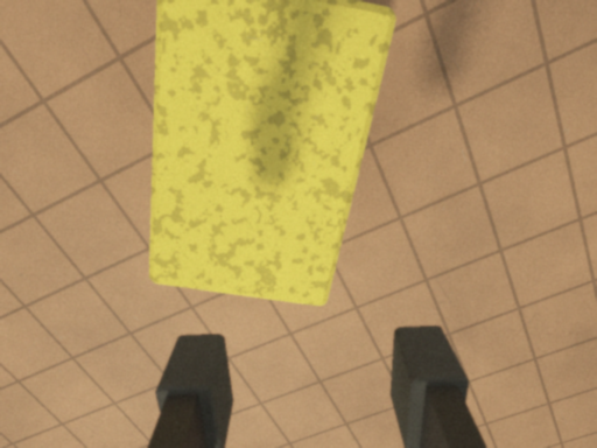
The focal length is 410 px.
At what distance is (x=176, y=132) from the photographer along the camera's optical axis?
11.9cm

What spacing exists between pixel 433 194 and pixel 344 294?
0.056m

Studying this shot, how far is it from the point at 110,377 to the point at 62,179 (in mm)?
98

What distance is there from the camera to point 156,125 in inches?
4.66

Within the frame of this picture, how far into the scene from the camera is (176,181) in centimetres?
12.5

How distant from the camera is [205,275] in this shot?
0.139m

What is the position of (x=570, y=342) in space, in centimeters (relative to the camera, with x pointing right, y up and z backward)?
(12.5, -5.4, -19.0)

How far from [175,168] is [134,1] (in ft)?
0.185

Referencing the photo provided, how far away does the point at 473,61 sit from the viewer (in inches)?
5.48

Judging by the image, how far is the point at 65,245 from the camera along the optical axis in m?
0.166

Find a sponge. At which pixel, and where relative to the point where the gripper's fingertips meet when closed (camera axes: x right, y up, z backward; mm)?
[260,140], offset (-14, 56, -27)

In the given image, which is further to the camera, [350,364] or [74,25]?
[350,364]

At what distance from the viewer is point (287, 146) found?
121 millimetres

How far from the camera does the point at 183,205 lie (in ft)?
0.420

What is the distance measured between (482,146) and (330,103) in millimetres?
69

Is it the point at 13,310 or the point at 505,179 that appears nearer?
the point at 505,179

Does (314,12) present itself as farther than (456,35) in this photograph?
No

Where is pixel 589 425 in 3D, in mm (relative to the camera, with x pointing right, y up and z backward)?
(150, -104, -213)
